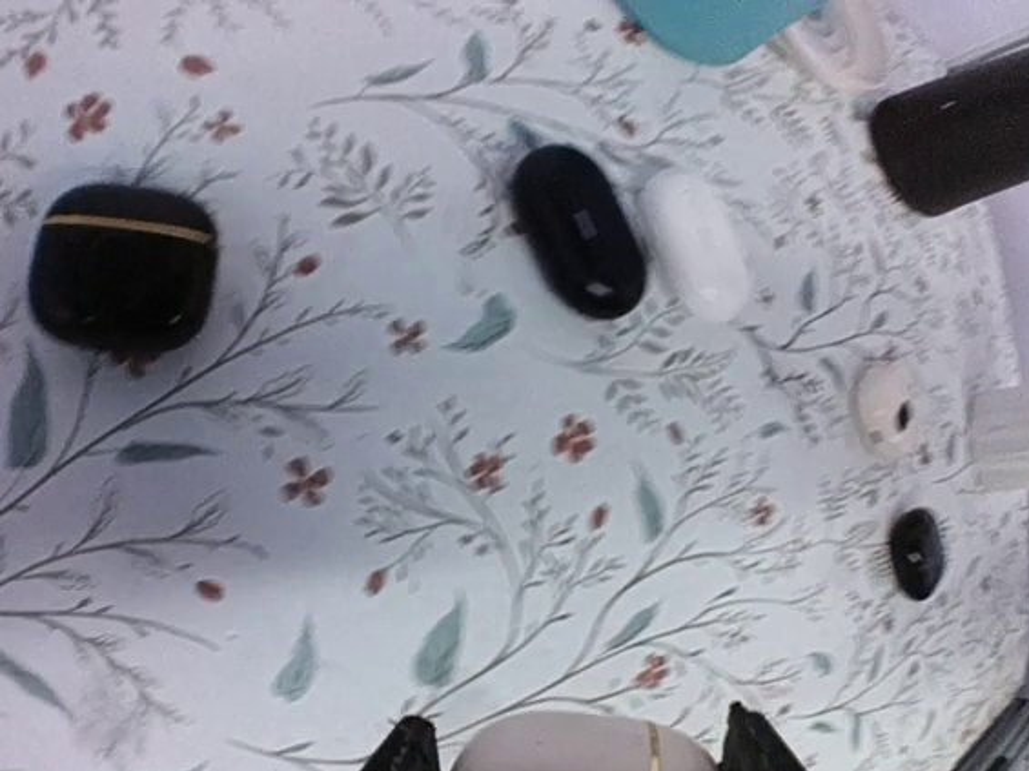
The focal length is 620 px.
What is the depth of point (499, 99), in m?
0.21
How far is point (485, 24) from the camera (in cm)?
21.3
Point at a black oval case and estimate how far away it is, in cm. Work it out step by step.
Position in the image: (585, 245)
Edges: (539, 147), (618, 316)
Size in the image = √((618 − 539)² + (316 − 147)²) = 187 px
Actual size ≈ 6.5 cm
Depth = focal length × actual size / size in the image = 620 × 6.5 / 187 = 21.6 cm
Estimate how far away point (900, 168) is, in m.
0.37
